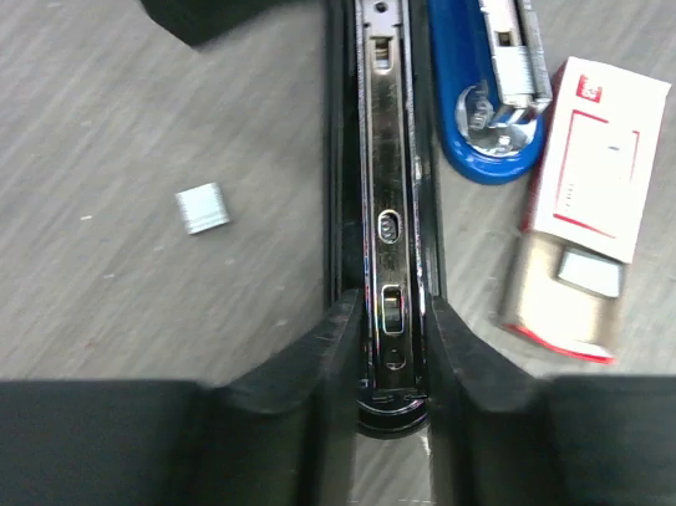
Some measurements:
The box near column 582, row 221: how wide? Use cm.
about 3.9 cm
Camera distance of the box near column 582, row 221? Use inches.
about 6.4 in
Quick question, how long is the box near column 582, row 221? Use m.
about 0.103 m
